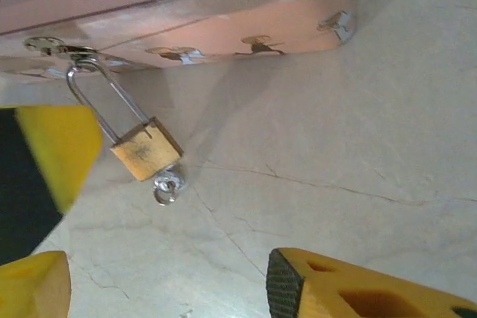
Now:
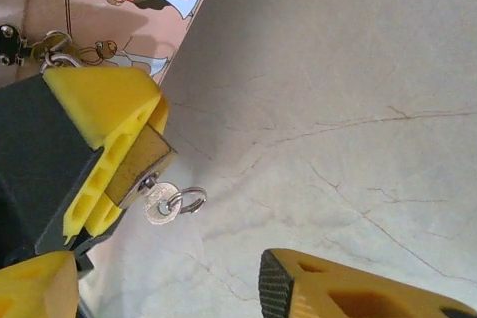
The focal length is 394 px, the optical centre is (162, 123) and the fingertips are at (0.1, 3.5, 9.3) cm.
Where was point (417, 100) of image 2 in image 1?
[285, 167]
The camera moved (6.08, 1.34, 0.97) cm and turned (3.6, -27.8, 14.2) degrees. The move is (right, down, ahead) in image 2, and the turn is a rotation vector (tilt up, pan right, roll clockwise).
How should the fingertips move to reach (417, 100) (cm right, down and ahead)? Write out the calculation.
Match in image 1: (285, 167)
Lens distortion: small
Corrected for the turn = (285, 167) rotated by (-3.6, 27.8, -14.2) degrees = (573, 140)
Parallax in x = 573 - 417 = 156 px
Pixels from centre = 573 - 162 = 411 px
Depth = (focal length * move right - pixels from centre * move ahead) / parallax = (394 * 6.08 - 411 * 0.97) / 156 = (2395.52 - 398.67) / 156 = 1996.85 / 156 = 12.8 cm
Right of the camera = (x - centre x) * depth / focal length = (417 - 162) * 12.8 / 394 = 8.3 cm
Down from the camera = (y - centre y) * depth / focal length = (100 - 123) * 12.8 / 394 = -0.7 cm
From the fingertips = (right, down, depth) - fingertips = (8.3, -0.7, 12.8) - (0.1, 3.5, 9.3) = (8.2, -4.2, 3.5) cm
Between the fingers? no
